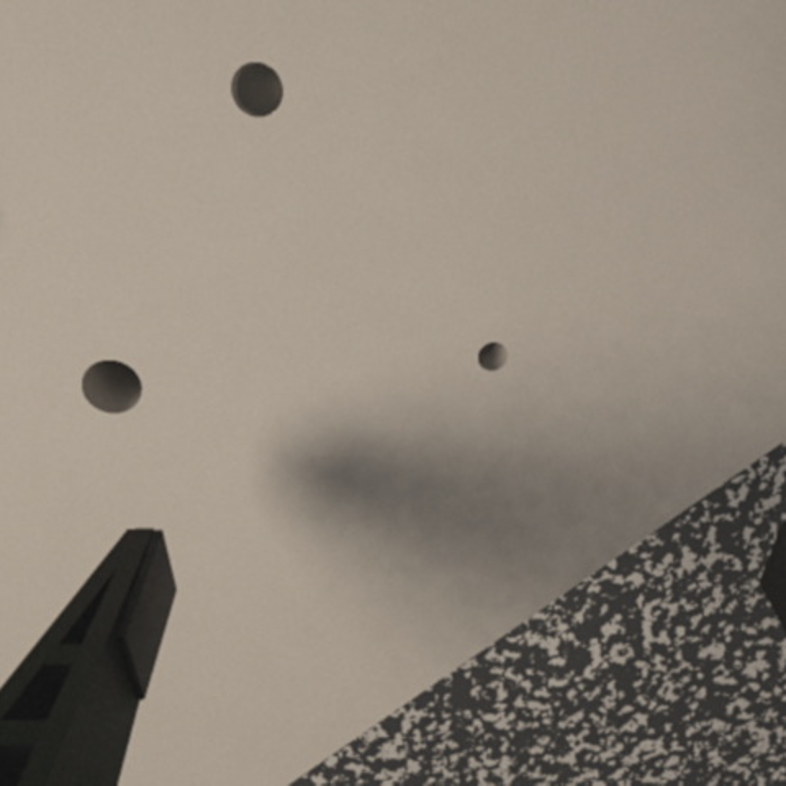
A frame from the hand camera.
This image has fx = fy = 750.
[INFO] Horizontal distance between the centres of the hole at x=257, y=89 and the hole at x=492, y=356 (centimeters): 6.0
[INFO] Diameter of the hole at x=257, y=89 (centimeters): 0.8
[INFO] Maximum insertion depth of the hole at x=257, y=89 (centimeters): 1.1
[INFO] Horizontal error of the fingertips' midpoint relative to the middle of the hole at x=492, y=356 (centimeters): 2.3
